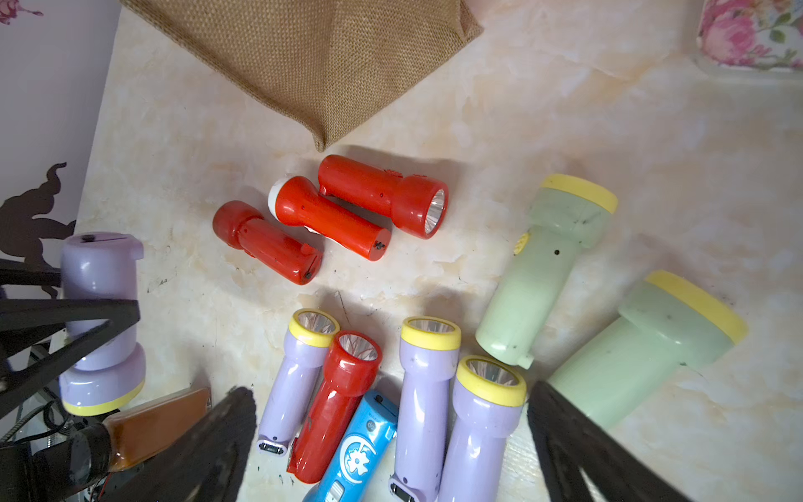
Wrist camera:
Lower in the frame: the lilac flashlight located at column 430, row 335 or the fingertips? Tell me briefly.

In the frame, the fingertips appear lower than the lilac flashlight located at column 430, row 335.

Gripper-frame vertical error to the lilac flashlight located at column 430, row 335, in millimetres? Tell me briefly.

You'd move 58 millimetres down.

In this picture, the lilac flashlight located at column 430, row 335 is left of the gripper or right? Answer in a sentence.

With the gripper as reference, the lilac flashlight located at column 430, row 335 sits to the right.

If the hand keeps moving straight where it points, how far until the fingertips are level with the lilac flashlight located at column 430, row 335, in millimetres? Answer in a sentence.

For the fingertips to be even with the lilac flashlight located at column 430, row 335, the arm must advance 89 millimetres.

